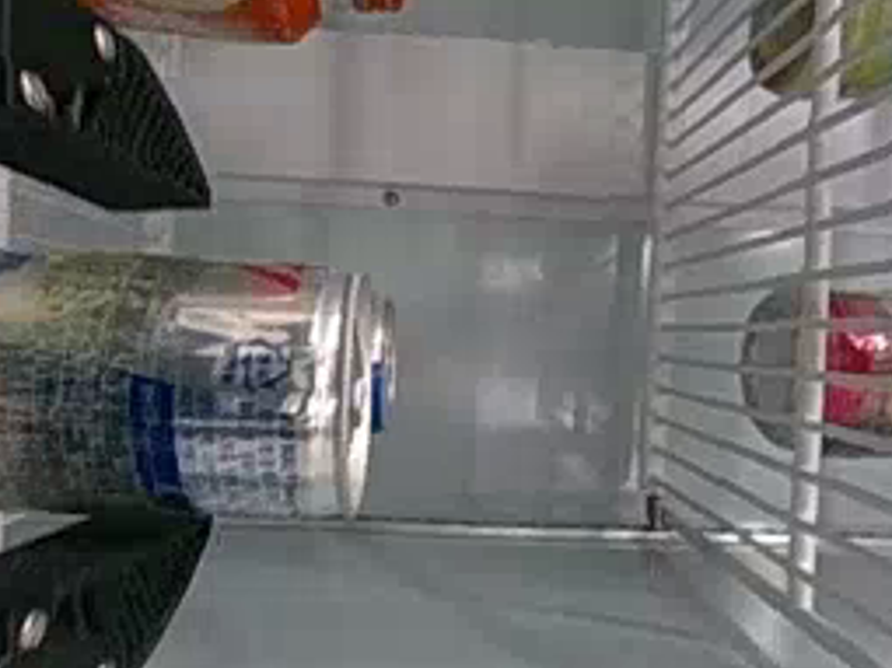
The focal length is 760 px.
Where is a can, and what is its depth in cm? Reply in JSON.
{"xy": [85, 382], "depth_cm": 13.4}
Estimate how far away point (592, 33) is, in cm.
43.2
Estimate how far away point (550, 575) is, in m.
0.34
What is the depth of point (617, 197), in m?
0.43
